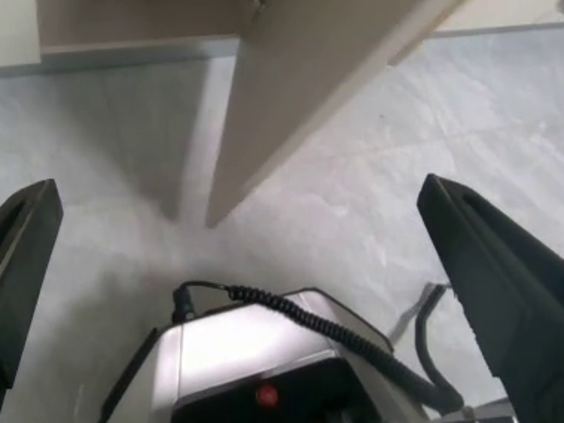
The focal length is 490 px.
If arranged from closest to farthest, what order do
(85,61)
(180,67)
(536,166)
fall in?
(85,61)
(180,67)
(536,166)

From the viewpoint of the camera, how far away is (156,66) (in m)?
0.999

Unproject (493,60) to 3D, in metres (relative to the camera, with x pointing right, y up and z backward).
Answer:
(0.568, 0.414, -1.433)

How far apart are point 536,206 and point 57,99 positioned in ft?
3.853

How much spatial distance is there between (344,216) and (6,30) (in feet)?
2.417

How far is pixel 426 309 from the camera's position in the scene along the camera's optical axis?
1094 mm

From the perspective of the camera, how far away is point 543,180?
1.376 meters

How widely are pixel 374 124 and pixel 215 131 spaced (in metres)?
0.399

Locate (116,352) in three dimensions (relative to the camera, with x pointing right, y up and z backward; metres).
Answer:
(-0.288, -0.245, -0.809)

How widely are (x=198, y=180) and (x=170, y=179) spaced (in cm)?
5.7

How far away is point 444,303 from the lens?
1.137 metres

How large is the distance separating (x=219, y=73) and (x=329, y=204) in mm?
370

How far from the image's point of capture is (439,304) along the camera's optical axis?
1.136 metres

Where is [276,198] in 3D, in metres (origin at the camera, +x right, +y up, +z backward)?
(-0.018, 0.026, -1.026)

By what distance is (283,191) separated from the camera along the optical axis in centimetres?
103.8

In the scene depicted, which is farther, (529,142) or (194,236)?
(529,142)

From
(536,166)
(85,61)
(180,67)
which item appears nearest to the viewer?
(85,61)

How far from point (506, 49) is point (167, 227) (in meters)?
1.118

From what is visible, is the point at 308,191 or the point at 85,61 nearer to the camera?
the point at 85,61

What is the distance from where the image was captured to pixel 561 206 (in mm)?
1373

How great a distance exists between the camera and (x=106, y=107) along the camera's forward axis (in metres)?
0.926

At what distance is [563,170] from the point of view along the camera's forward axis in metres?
1.422

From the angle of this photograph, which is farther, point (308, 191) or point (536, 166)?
point (536, 166)
